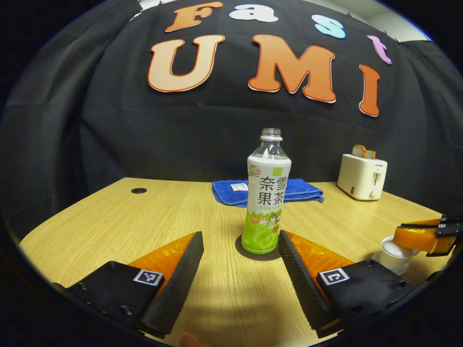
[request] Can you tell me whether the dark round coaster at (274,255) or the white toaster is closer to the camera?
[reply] dark round coaster
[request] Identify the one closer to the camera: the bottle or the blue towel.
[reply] bottle
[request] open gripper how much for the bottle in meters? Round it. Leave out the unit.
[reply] 0.05
